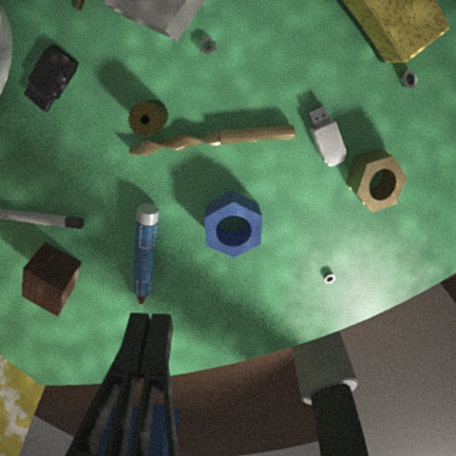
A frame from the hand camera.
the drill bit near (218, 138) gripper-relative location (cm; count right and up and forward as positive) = (+2.7, +4.7, +10.3)
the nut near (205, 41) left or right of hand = right
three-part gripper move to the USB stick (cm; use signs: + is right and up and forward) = (+9.9, +5.2, +9.8)
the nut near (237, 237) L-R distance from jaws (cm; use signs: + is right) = +4.2
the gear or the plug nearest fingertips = gear
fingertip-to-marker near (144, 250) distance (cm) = 10.6
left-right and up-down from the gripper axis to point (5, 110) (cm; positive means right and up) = (-14.1, +8.3)
